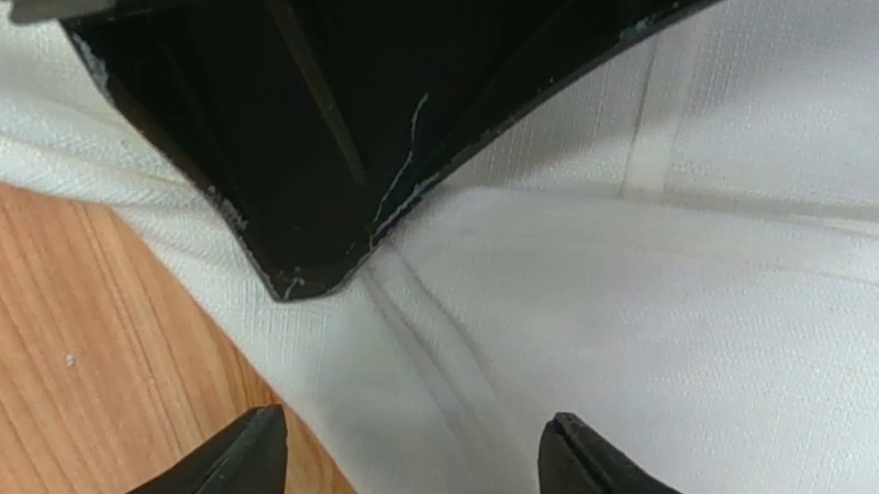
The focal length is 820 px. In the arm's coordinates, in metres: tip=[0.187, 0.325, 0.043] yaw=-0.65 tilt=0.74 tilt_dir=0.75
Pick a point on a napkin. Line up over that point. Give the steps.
Napkin: pixel (851, 262)
Spot straight below the gripper: (393, 401)
Offset right in the image ≈ 0.103 m
Offset up in the image ≈ 0.027 m
Image right, in the arm's axes = (cos(yaw), sin(yaw)) = (cos(-0.65), sin(-0.65)) = (0.796, -0.605)
Image up, in the arm's axes = (-sin(yaw), cos(yaw)) = (0.605, 0.796)
Move = offset right * image right + offset up * image up = 0.103 * (0.796, -0.605) + 0.027 * (0.605, 0.796) = (0.098, -0.041) m
Target = tip + move = (0.187, 0.325) + (0.098, -0.041) = (0.285, 0.284) m
Length of the move = sqrt(0.098^2 + (-0.041)^2) = 0.106 m
Already lined up (within 0.02 m)? 0.106 >= 0.02, so no
